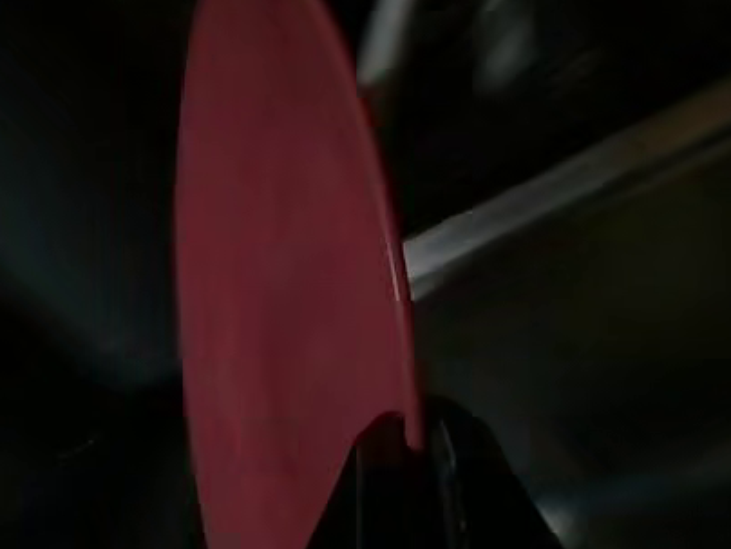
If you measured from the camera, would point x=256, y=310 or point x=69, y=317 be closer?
Point x=256, y=310, by the look of it.

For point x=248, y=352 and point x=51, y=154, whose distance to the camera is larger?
It would be point x=51, y=154.

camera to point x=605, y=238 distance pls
Approximately 34 centimeters.

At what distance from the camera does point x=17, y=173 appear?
It's about 32 centimeters away.

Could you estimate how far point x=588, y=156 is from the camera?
Its depth is about 34 centimeters.

